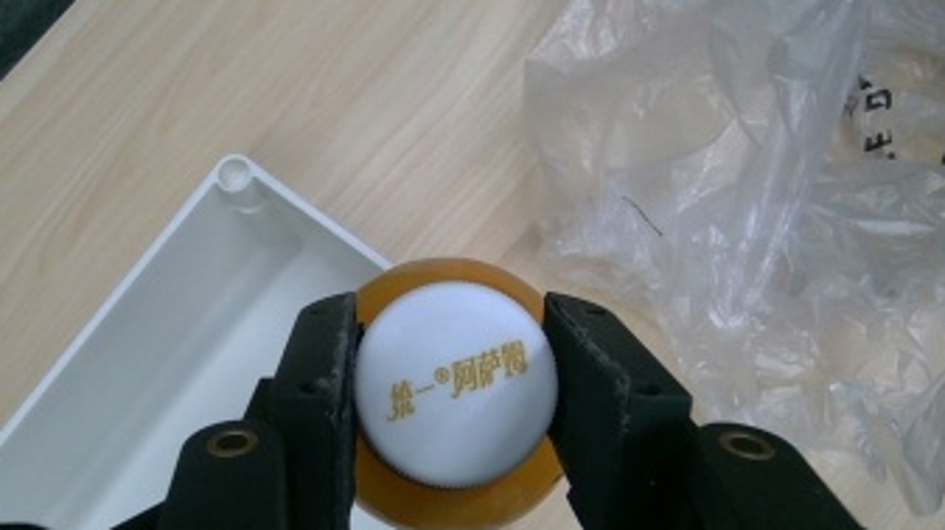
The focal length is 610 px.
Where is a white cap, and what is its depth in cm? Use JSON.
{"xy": [458, 385], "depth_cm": 9.1}
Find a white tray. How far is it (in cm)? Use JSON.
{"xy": [161, 368], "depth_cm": 35.3}
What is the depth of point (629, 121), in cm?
27.9
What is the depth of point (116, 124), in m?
0.389
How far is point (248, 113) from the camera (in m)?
0.383
